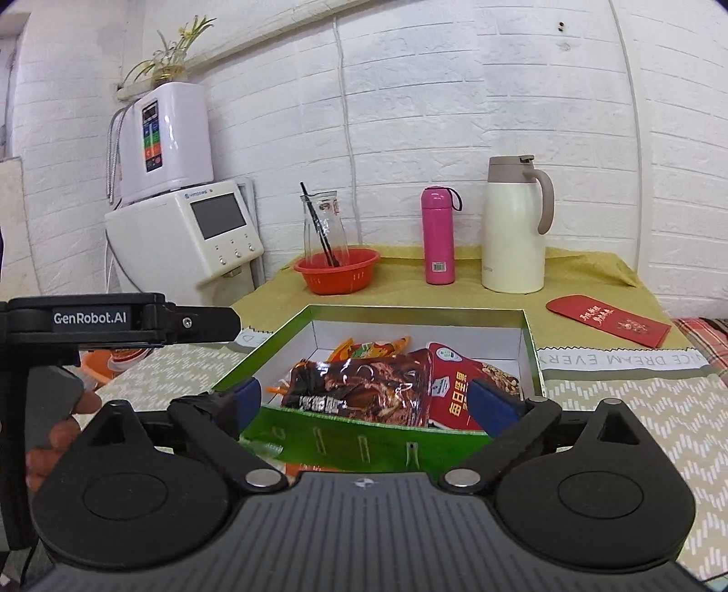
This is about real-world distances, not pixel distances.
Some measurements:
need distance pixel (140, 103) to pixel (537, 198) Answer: Approximately 97.3 centimeters.
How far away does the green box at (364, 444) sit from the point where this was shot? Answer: I'd estimate 23.3 centimeters.
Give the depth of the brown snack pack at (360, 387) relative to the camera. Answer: 29.8 centimeters, roughly.
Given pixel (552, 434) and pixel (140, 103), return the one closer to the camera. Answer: The nearer one is pixel (552, 434).
